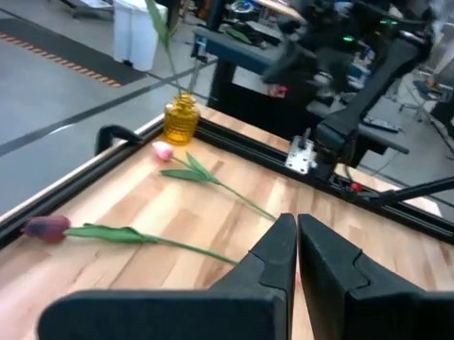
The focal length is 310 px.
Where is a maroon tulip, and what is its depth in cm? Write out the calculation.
Position in the image: (44, 228)
Opposite edges: (46, 216), (46, 242)
Apparent span = 242 − 216 = 26 px
Physical span ≈ 3.1 cm
Distance = focal length × physical span / apparent span = 310 × 3.1 / 26 = 37.0 cm
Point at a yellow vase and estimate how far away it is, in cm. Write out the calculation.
Position in the image: (182, 112)
Opposite edges: (182, 93), (182, 144)
Apparent span = 144 − 93 = 51 px
Physical span ≈ 10.7 cm
Distance = focal length × physical span / apparent span = 310 × 10.7 / 51 = 65.0 cm
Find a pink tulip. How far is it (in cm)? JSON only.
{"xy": [165, 150], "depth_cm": 58.3}
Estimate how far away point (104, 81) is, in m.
2.543
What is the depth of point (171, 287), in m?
0.390
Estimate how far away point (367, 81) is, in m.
0.638
